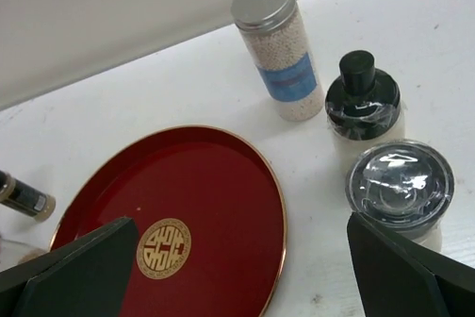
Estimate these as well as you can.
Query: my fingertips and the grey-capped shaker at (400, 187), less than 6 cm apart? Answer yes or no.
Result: no
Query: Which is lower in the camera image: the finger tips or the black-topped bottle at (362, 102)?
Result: the finger tips
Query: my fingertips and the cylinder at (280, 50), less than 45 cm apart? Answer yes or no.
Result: yes
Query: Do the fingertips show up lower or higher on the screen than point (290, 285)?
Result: higher
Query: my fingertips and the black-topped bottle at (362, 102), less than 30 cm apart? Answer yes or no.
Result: yes
